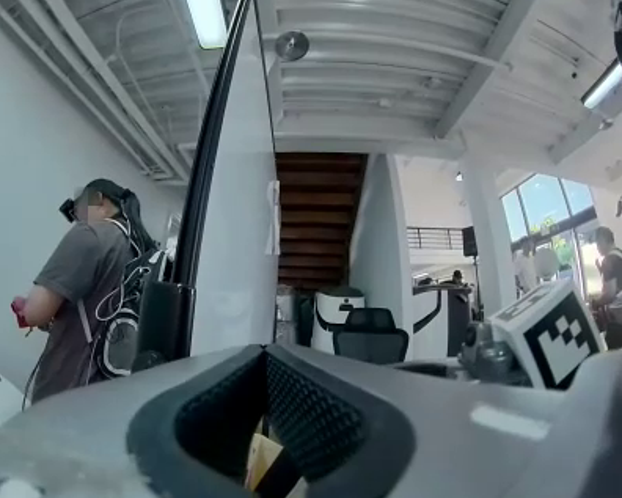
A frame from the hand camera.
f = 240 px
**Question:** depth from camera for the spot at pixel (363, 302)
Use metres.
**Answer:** 2.702

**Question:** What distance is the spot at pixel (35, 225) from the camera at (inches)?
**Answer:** 37.1

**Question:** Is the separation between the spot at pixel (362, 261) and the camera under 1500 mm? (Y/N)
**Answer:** N

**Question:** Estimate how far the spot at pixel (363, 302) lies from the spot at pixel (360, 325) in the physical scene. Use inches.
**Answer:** 40.1

